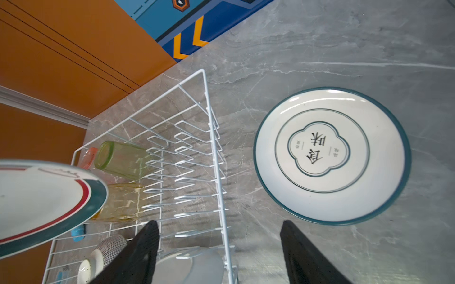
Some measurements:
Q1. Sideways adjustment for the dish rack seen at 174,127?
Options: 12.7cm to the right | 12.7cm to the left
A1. 12.7cm to the left

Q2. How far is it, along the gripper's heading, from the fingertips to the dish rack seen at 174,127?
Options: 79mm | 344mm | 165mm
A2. 344mm

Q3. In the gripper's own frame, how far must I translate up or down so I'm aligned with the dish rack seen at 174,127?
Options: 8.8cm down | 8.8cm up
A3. 8.8cm down

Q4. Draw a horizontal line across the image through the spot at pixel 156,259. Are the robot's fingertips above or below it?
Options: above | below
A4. above

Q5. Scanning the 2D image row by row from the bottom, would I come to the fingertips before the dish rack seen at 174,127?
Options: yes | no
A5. yes

